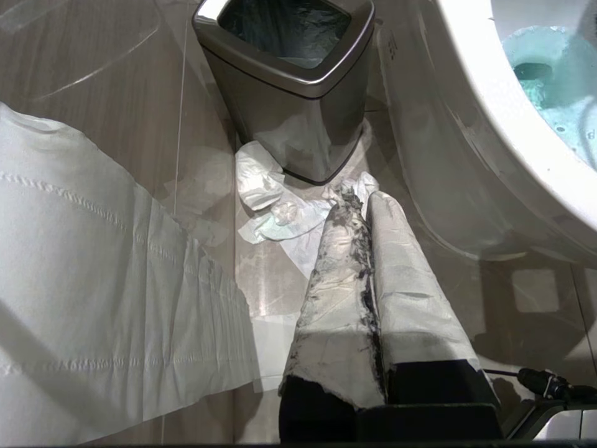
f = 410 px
Query: which one is more distant the spot at 532,416 or the chrome-rimmed waste bin at 295,93
Result: the chrome-rimmed waste bin at 295,93
Query: How far back from the lens is the spot at 204,276? Roughly is fine.
Result: 300 mm
Query: Based on this photo, what's the distance between the spot at 532,416 and the chrome-rimmed waste bin at 295,93? Roughly is fine.
Result: 495 mm
Query: How far apart, point to point, are the spot at 541,89 and the spot at 57,55? Roughly is fine.
Result: 596 mm
Query: Could you figure out which of the spot at 541,89 and the spot at 57,55 is farther away?
Result: the spot at 541,89
Query: Estimate the depth separation of the spot at 565,229 relative to the spot at 28,201. Roughly is fine.
Result: 214 mm
Query: How far is the spot at 307,186 from where the picture was taken? Roughly is fine.
Result: 816 mm
